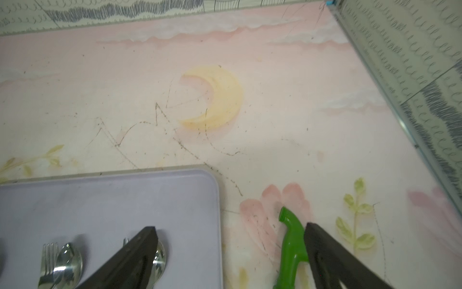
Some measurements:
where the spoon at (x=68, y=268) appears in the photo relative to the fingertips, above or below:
below
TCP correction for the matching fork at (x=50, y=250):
left 25 cm, down 14 cm
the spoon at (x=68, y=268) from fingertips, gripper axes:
left 21 cm, down 15 cm, forward 6 cm
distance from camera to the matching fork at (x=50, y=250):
23 cm
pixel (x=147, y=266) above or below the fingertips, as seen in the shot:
below
